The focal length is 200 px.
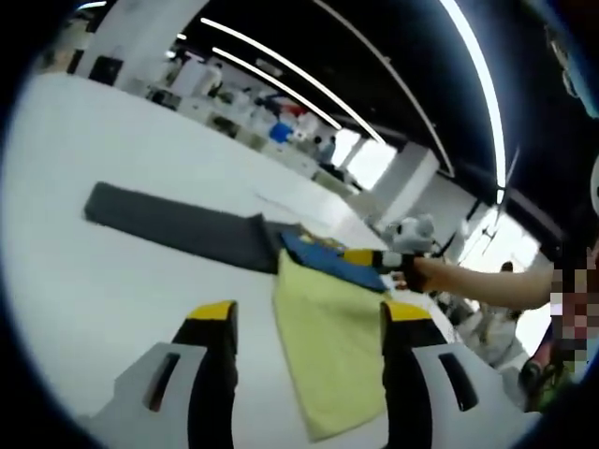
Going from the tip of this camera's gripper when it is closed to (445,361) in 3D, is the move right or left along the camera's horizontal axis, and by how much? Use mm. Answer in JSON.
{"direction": "right", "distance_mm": 55}

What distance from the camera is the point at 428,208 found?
14.334 ft

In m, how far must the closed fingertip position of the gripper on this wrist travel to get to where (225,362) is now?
0.071

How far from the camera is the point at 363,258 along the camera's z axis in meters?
0.285

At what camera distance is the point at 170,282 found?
16.3 cm

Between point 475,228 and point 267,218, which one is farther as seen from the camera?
point 475,228

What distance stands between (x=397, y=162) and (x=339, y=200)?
3.880 m

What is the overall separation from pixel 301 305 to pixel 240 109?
2.309m

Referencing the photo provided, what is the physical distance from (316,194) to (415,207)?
179.79 inches

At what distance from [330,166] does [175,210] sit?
284.3cm

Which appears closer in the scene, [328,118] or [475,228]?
[475,228]

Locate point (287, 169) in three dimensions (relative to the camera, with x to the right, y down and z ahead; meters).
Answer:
(-0.111, -0.277, 1.087)

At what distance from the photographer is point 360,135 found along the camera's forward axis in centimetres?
582.8

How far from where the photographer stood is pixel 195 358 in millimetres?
51

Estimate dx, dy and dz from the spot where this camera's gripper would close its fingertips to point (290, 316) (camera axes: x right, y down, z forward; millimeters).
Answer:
(-19, 72, 105)

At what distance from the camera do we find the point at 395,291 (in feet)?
1.705

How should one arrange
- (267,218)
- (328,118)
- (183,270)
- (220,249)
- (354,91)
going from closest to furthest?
(183,270)
(220,249)
(267,218)
(354,91)
(328,118)

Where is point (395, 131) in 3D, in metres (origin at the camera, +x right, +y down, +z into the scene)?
(2.318, -2.320, 4.524)

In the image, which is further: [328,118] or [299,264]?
[328,118]

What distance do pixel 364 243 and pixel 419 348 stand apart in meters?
0.720

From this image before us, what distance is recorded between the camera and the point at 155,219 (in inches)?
8.33

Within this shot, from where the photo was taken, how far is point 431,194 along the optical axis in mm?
4402

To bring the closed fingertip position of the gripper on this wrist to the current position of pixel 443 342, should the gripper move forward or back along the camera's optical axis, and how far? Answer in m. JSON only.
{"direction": "back", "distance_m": 0.067}

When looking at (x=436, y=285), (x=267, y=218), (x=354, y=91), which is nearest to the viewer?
(x=436, y=285)

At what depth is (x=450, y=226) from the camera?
3786 millimetres

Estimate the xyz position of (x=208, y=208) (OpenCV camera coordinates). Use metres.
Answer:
(-0.175, -0.020, 0.320)

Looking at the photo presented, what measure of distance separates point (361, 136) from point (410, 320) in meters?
6.576
